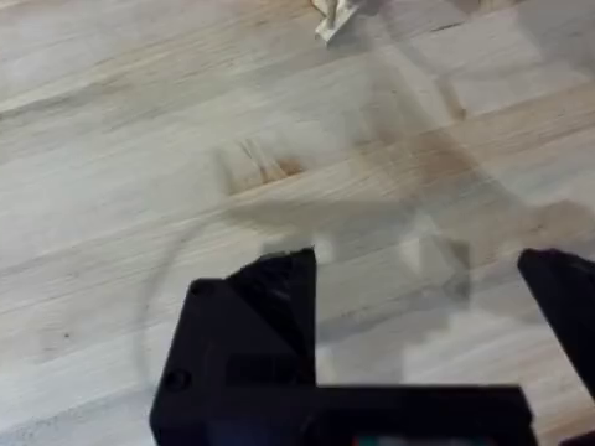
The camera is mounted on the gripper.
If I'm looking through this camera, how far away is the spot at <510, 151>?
Roughly 16.7 inches.
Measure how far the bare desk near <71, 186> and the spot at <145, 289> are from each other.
Roughly 4.6 inches.
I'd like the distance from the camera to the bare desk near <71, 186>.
Roughly 16.7 inches.
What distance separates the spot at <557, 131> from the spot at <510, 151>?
Roughly 2.0 inches.
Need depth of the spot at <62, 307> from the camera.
Roughly 16.5 inches.
